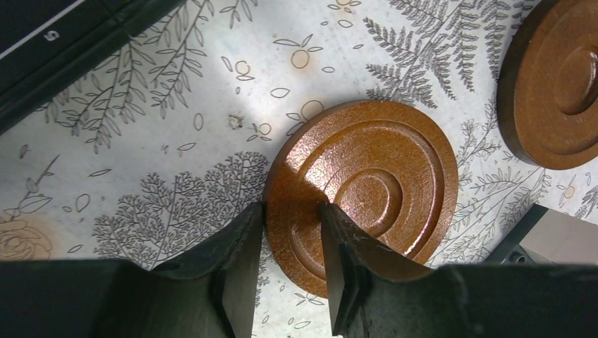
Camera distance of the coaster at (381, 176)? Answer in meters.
0.158 meters
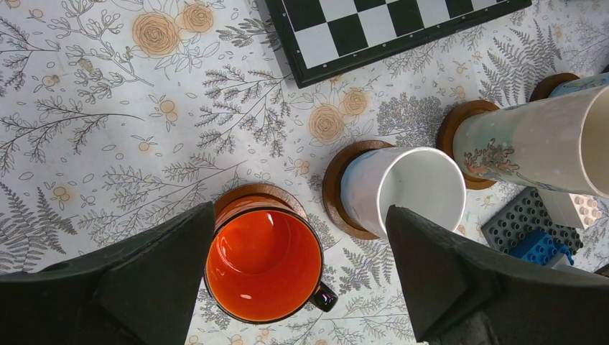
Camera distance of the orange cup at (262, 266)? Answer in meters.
0.304 meters
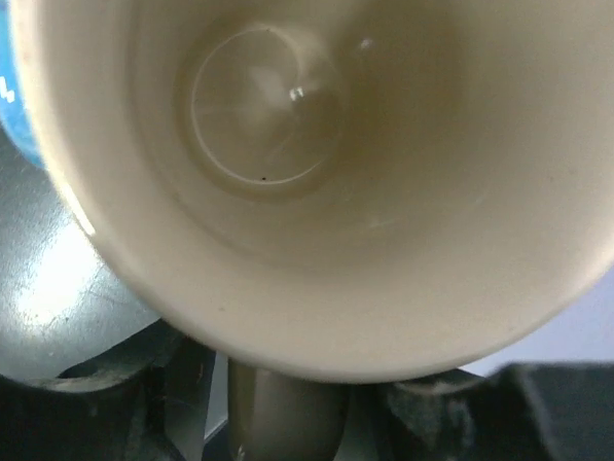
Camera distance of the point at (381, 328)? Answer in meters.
0.066 meters
